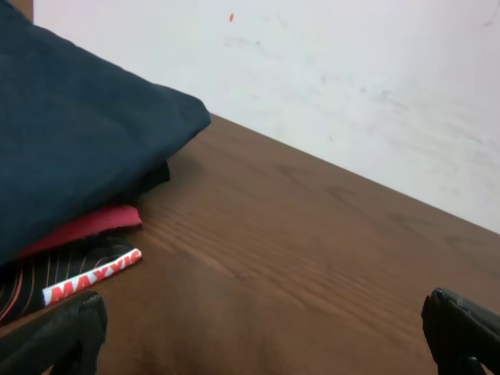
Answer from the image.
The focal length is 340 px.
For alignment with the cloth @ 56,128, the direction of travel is left.
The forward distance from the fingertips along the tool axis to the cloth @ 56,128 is 167 millimetres.
